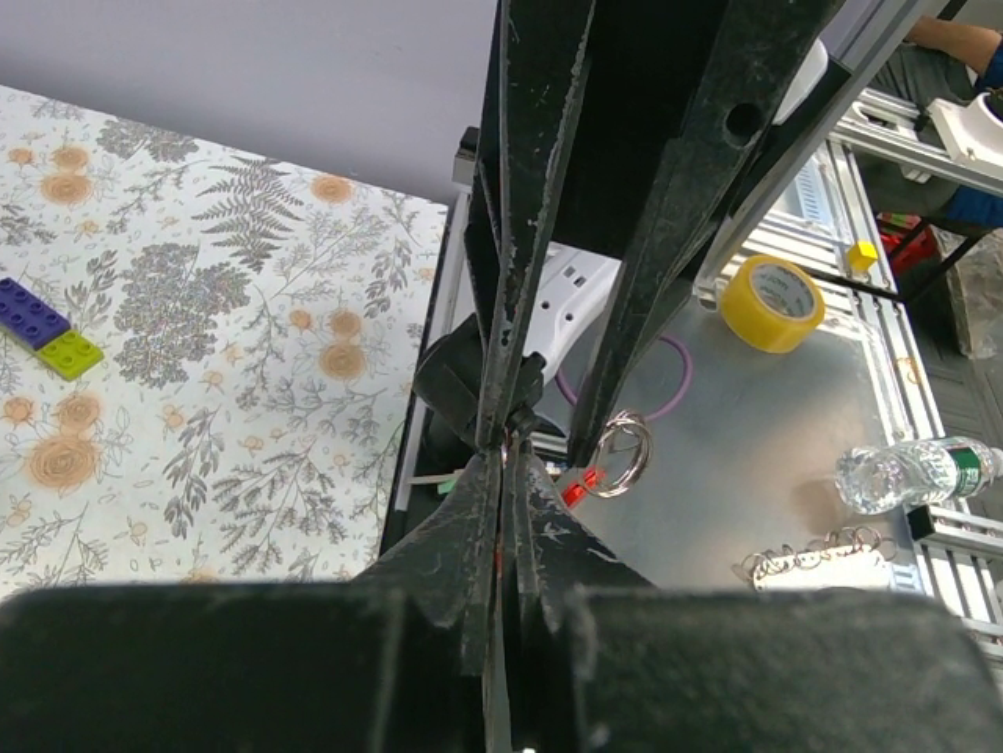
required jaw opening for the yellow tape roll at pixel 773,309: 10 cm
